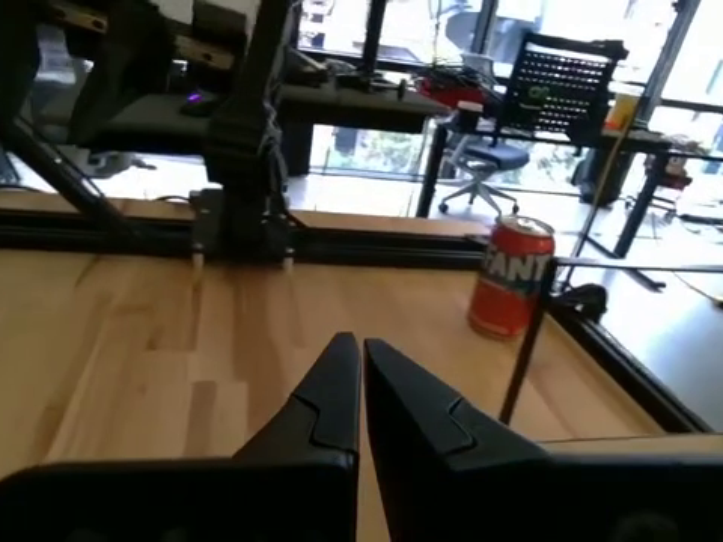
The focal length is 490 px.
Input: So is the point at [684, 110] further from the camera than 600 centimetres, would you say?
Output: nope
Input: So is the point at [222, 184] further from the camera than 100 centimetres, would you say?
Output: nope
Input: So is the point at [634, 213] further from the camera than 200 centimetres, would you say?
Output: yep
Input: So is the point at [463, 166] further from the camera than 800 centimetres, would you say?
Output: nope
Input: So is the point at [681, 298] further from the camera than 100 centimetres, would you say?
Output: yep
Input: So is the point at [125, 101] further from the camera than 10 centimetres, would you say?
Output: yep
